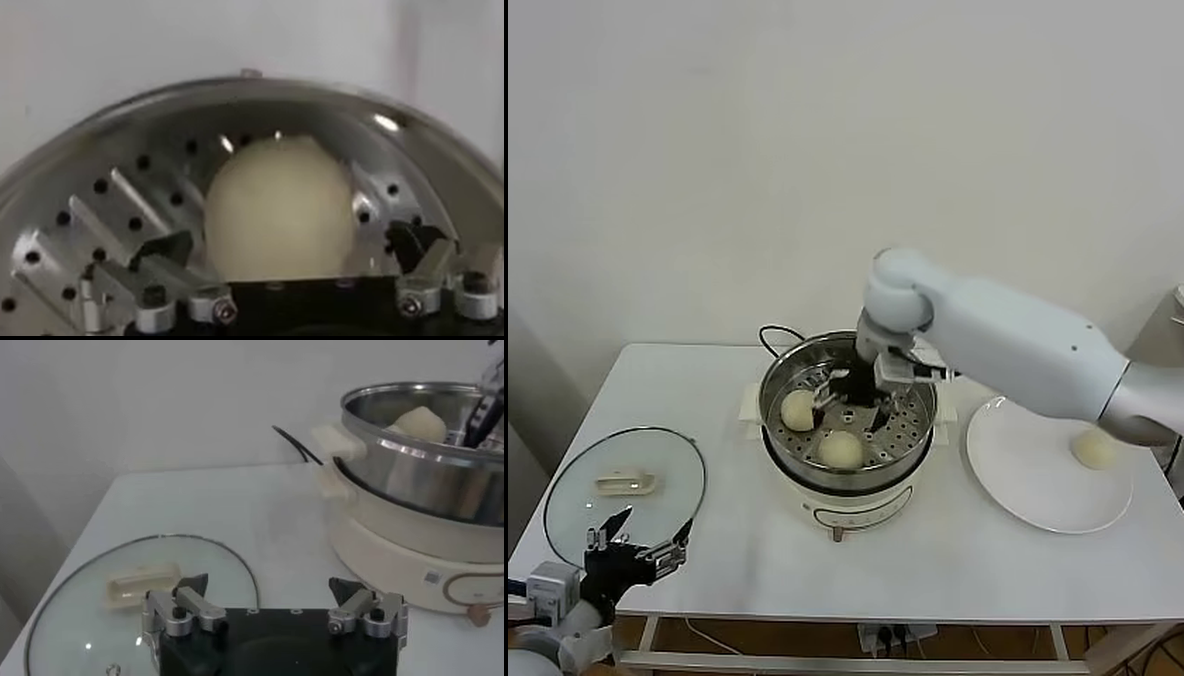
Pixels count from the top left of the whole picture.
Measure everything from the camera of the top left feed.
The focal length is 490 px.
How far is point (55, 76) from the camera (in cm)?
36.2
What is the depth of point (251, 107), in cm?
24.1
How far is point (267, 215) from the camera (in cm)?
21.1
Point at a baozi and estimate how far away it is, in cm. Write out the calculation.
Pixel: (278, 199)
Edge pixels: (206, 211), (352, 205)
Size in pixels = √((352 - 206)² + (211 - 205)²) = 146 px
True size ≈ 6.8 cm
Distance = focal length × true size / size in pixels = 490 × 6.8 / 146 = 22.8 cm
